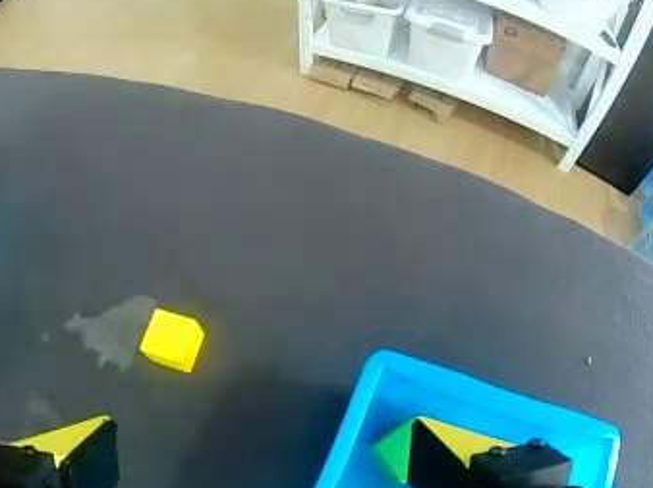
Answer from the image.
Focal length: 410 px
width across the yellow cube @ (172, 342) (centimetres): 4
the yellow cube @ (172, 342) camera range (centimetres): 25
